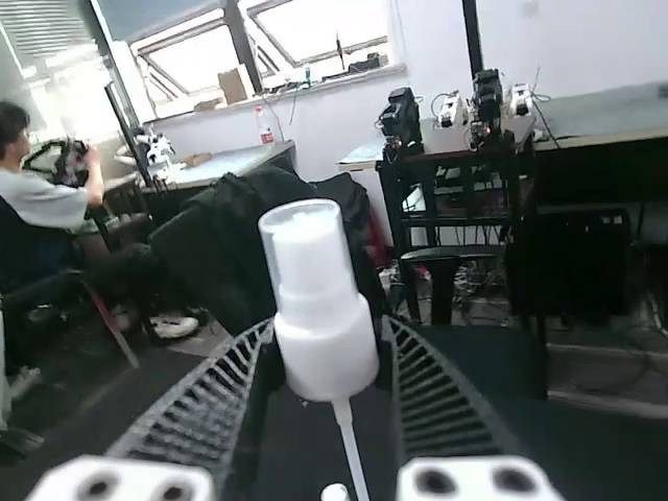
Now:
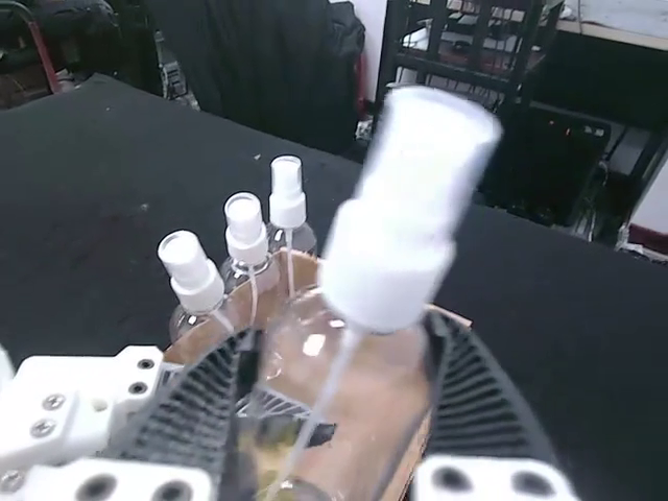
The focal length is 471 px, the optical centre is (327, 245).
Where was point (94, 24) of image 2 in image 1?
[137, 263]
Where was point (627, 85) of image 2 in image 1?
[623, 173]
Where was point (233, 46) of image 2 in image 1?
[261, 277]
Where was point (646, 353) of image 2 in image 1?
out of view
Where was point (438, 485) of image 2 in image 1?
on the gripper
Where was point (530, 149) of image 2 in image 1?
[558, 256]
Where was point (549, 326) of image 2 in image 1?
out of view
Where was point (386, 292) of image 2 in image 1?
moved
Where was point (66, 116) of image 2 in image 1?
[140, 408]
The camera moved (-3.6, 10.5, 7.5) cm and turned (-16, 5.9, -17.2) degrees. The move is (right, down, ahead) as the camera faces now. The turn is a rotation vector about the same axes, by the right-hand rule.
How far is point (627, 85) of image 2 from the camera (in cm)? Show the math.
In image 1: (623, 173)
Lens distortion: small
Corrected for the turn = (623, 173) rotated by (16, -5.9, 17.2) degrees = (601, 127)
Parallax in y = 127 − 85 = 42 px
Pixels from centre = 127 − 245 = -118 px
Depth = (focal length × move down − pixels from centre × move ahead) / parallax = (471 × 10.5 − (-118) × 7.5) / 42 = (4945.5 − (-885)) / 42 = 5830.5 / 42 = 138.8 cm
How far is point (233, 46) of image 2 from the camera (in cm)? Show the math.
In image 1: (261, 277)
Lens distortion: small
Corrected for the turn = (261, 277) rotated by (16, -5.9, 17.2) degrees = (222, 115)
Parallax in y = 115 − 46 = 69 px
Pixels from centre = 115 − 245 = -130 px
Depth = (focal length × move down − pixels from centre × move ahead) / parallax = (471 × 10.5 − (-130) × 7.5) / 69 = (4945.5 − (-975)) / 69 = 5920.5 / 69 = 85.8 cm
